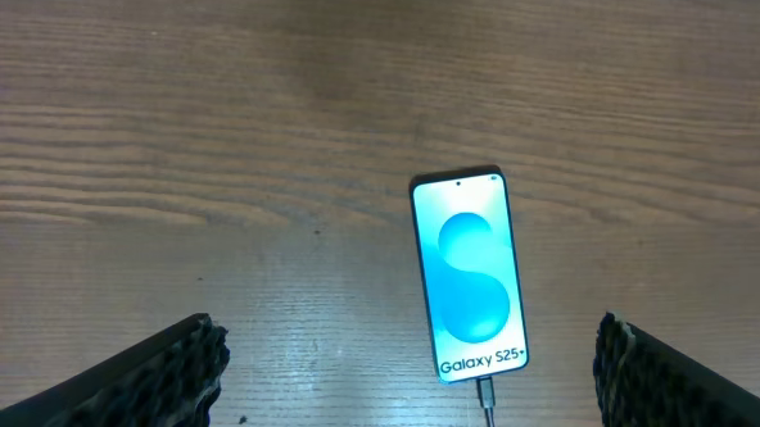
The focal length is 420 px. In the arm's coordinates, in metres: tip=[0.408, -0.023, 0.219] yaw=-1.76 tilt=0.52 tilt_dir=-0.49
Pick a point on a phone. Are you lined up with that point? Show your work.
Phone: pixel (460, 208)
Where the gripper would land: (363, 250)
Gap right in the picture ~ 0.073 m
Gap up in the picture ~ 0.032 m
Picture right, in the arm's axes = (cos(yaw), sin(yaw)) = (cos(-1.76), sin(-1.76)) = (-0.188, -0.982)
Picture up, in the arm's axes = (-sin(yaw), cos(yaw)) = (0.982, -0.188)
Move = gap right * picture right + gap up * picture up = 0.073 * (-0.188, -0.982) + 0.032 * (0.982, -0.188) = (0.018, -0.078) m
Target = tip + move = (0.408, -0.023) + (0.018, -0.078) = (0.426, -0.101) m
Length of the move = sqrt(0.018**2 + (-0.078)**2) = 0.080 m
Lined up (within 0.02 m)? 0.080 >= 0.02, so no
